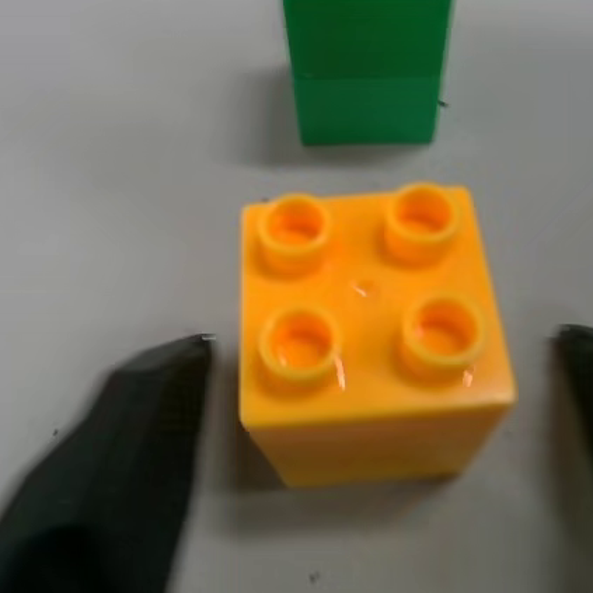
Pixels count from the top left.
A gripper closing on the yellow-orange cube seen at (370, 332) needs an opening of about 3.6 cm.
